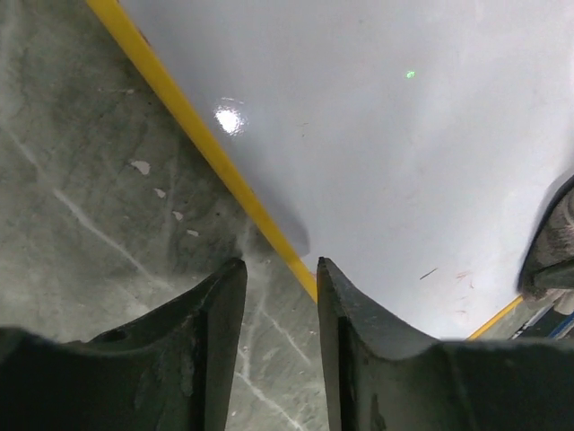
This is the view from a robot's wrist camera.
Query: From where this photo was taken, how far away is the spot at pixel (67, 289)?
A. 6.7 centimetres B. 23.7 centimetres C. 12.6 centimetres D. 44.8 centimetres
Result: C
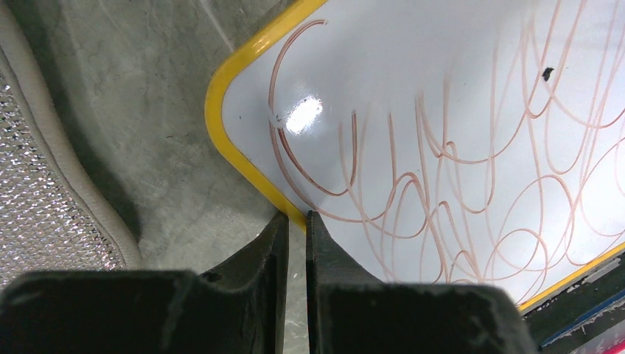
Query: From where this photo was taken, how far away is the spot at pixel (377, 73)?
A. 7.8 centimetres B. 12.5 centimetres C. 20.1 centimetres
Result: B
